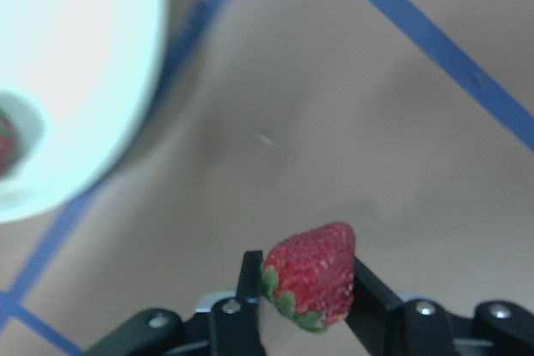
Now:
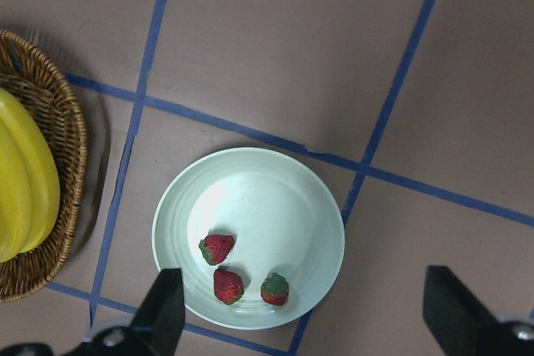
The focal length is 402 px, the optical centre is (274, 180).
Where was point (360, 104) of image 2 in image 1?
out of view
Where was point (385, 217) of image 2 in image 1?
[297, 64]
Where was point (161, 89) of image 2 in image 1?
out of view
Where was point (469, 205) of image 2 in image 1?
[501, 116]
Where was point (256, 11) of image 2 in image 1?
out of view
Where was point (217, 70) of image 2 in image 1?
out of view
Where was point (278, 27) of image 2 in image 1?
out of view
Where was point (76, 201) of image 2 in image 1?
out of view
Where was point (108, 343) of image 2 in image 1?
on the gripper
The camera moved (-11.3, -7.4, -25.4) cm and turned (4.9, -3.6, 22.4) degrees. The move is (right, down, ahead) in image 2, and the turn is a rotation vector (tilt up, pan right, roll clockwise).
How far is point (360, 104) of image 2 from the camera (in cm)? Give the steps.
Same point in image 1: out of view, so can't triangulate
Depth by eye ≈ 39.5 cm
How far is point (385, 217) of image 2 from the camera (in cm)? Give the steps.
Same point in image 1: (297, 64)
Lens distortion: small
With the camera's turn undone = (297, 64) rotated by (-4.9, 3.6, -22.4) degrees = (282, 95)
Shift in y = 95 − 217 = -122 px
Pixels from centre = 95 − 180 = -85 px
Depth = (focal length × move down − pixels from centre × move ahead) ÷ shift = (402 × (-7.4) − (-85) × (-25.4)) ÷ (-122) = (-2974.8 − 2159) ÷ (-122) = -5133.8 ÷ (-122) = 42.1 cm
